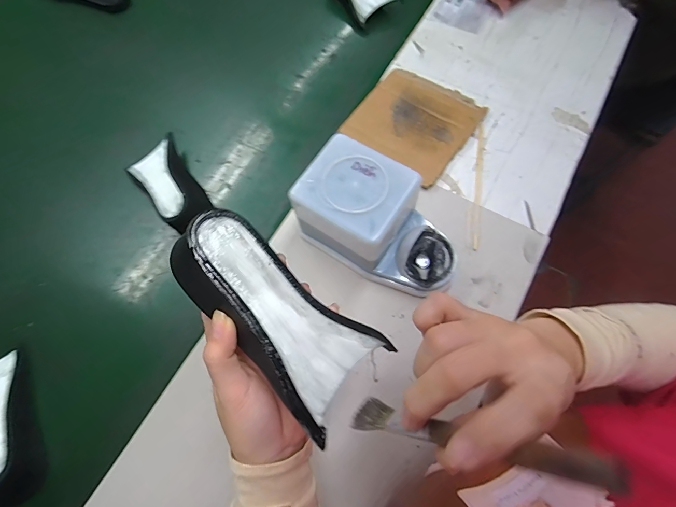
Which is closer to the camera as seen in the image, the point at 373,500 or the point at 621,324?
the point at 621,324

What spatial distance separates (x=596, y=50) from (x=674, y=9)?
0.399ft

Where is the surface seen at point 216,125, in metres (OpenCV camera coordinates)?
(-0.191, -0.202, 0.553)

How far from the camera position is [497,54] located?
53.7cm

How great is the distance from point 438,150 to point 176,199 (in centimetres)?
35.0

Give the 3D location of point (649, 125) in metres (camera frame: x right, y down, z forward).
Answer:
(0.695, -0.286, 0.782)

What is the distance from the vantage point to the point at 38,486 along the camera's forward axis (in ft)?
1.28

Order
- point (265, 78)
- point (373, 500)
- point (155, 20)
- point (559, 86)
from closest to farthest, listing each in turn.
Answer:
point (373, 500)
point (559, 86)
point (265, 78)
point (155, 20)

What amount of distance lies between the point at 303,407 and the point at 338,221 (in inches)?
7.29

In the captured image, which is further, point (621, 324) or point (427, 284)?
point (427, 284)

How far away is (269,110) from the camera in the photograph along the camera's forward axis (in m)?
0.55

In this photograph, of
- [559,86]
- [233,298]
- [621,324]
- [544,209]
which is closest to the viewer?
[233,298]

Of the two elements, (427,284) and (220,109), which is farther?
(220,109)

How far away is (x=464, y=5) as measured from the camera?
57.7 centimetres

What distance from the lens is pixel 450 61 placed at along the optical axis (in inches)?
20.98

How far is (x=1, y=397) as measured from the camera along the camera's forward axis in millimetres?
395

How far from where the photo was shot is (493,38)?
545 mm

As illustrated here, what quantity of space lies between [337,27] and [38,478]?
751mm

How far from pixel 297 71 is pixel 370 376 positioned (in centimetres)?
48.6

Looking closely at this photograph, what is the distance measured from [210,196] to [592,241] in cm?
155.5

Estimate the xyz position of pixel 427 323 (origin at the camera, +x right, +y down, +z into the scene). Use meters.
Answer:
(0.051, 0.040, 0.199)

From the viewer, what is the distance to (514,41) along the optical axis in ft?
1.78

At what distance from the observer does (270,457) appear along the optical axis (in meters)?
0.23
